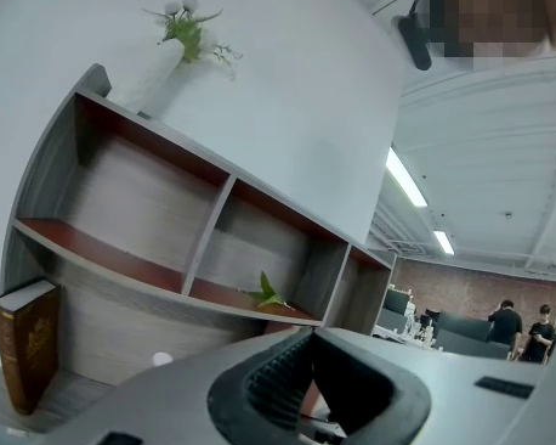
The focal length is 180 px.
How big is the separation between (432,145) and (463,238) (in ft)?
8.919

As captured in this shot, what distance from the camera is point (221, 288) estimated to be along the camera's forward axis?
1.259 ft

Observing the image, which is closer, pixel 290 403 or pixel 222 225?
pixel 290 403

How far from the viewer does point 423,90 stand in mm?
1124

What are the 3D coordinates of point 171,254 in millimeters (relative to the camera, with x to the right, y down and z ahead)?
(-227, 65, 368)

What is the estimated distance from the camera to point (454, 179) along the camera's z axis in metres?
1.710

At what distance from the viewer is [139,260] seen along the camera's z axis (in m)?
0.317

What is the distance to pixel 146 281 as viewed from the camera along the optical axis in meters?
0.248

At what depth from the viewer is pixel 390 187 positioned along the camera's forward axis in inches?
102.82

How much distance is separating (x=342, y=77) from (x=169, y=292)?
2.866ft

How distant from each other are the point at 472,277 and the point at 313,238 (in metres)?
5.324

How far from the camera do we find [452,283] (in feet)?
10.637

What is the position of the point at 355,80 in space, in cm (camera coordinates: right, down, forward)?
(30.3, -61.6, 63.7)

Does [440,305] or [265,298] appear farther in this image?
[440,305]

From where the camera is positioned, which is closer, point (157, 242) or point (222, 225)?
point (157, 242)

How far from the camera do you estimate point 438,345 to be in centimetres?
127.0

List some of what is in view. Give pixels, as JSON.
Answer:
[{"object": "brown book", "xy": [26, 342]}]

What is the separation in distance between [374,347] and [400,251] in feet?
18.644
